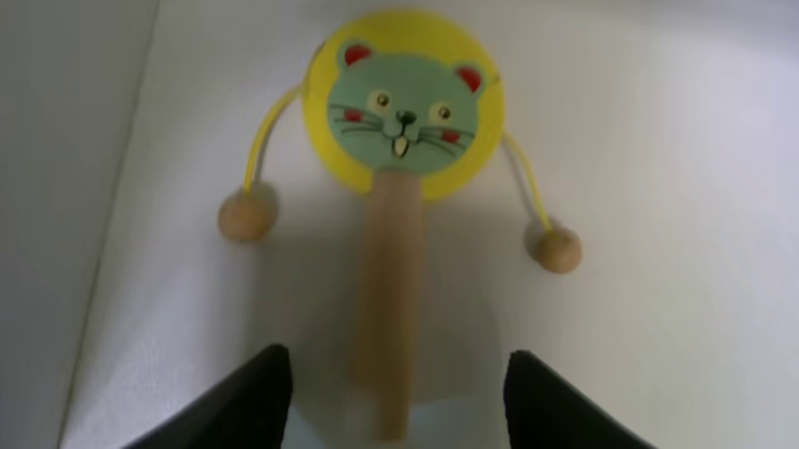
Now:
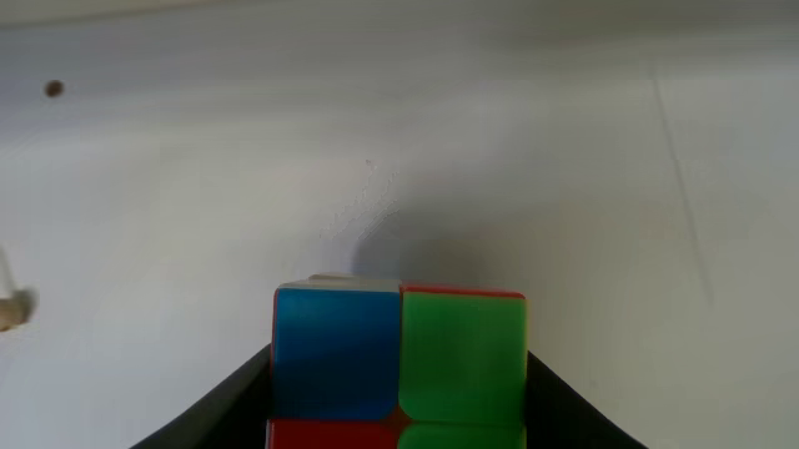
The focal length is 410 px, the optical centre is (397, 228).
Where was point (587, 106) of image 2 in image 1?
out of view
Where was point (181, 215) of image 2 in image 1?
[681, 152]
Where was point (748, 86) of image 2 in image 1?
out of view
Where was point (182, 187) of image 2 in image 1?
[683, 115]
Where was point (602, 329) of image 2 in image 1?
out of view
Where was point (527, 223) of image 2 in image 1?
out of view
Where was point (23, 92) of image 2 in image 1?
out of view
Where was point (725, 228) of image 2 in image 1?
out of view
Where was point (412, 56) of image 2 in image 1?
out of view
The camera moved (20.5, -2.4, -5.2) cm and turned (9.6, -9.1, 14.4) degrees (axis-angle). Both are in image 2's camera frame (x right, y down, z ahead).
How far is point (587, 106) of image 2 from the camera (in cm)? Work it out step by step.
In image 1: out of view, so can't triangulate
Depth ≈ 18.3 cm
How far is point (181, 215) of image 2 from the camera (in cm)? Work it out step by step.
In image 1: (681, 152)
Lens distortion: small
Corrected for the turn = (681, 152) rotated by (-9.6, 9.1, -14.4) degrees = (754, 133)
Parallax in x = 754 − 181 = 573 px
Pixels from centre = 754 − 397 = 357 px
Depth = (focal length × move right − pixels from centre × move ahead) / parallax = (410 × 20.5 − 357 × (-5.2)) / 573 = (8405 − (-1856.4)) / 573 = 10261.4 / 573 = 17.9 cm
